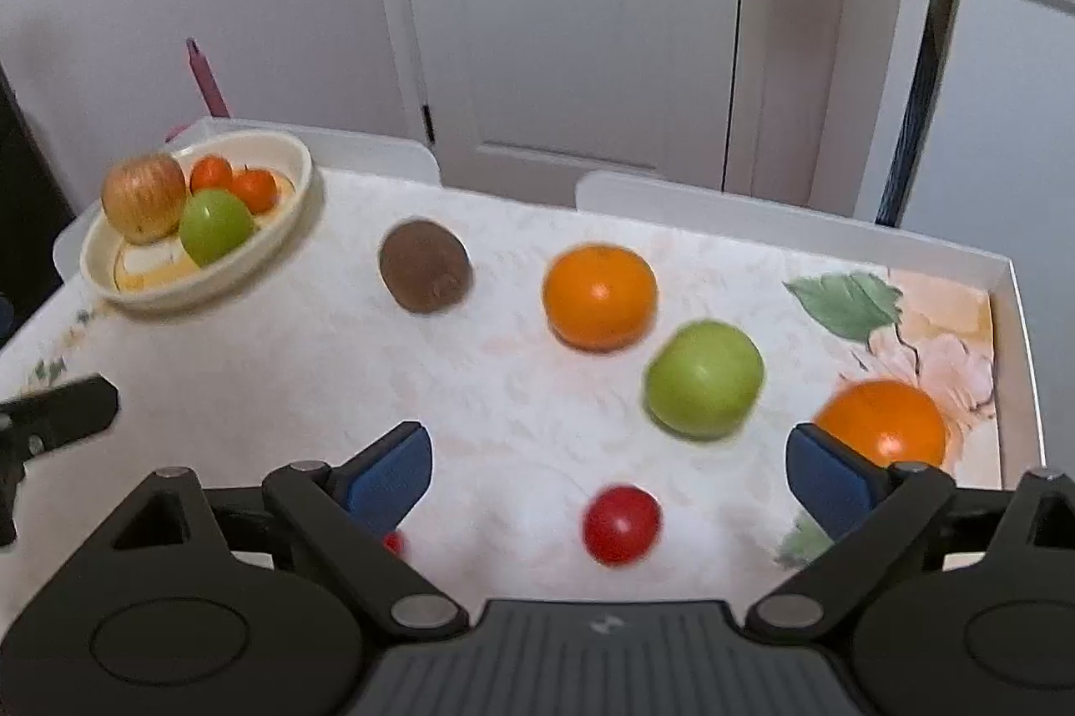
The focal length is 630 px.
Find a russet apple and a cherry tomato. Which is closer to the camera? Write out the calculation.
Russet apple: pixel (143, 197), depth ≈ 36.2 cm
Cherry tomato: pixel (622, 524), depth ≈ 22.8 cm
Compare the depths: 22.8 < 36.2
Closer to the camera: cherry tomato
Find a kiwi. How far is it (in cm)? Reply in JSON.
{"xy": [426, 265], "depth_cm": 33.4}
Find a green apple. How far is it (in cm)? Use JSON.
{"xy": [217, 226], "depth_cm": 34.4}
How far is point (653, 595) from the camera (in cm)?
22.8
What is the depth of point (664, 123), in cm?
133.4
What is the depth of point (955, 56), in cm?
31.8
